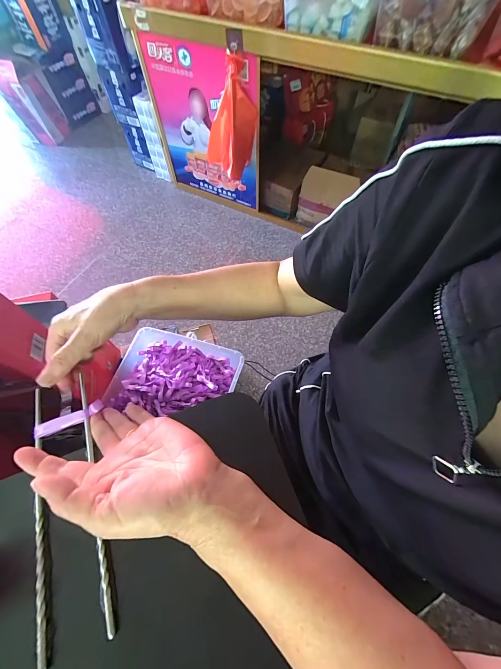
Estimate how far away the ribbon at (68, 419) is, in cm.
27.6
